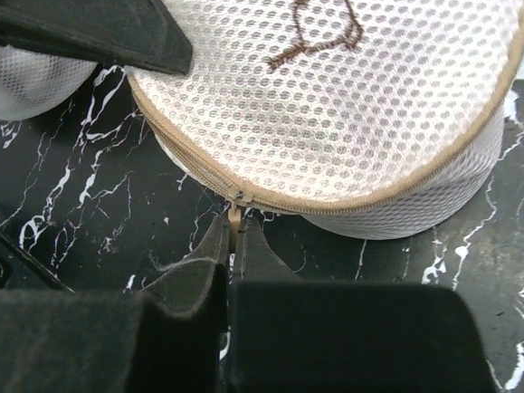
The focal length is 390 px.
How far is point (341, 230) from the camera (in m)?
0.253
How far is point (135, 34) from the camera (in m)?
0.146
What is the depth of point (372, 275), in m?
0.257
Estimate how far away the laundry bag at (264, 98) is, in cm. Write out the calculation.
Physical size ≈ 13.1 cm
Edges: (135, 98), (502, 98)
Apparent size = 502 − 135 = 367 px
Distance = focal length × physical size / apparent size = 390 × 13.1 / 367 = 13.9 cm
